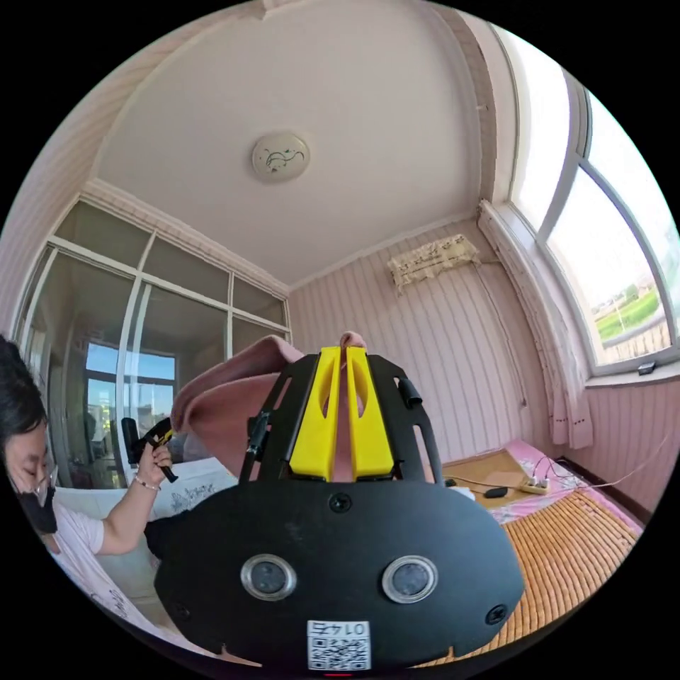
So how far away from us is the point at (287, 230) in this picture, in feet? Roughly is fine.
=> 6
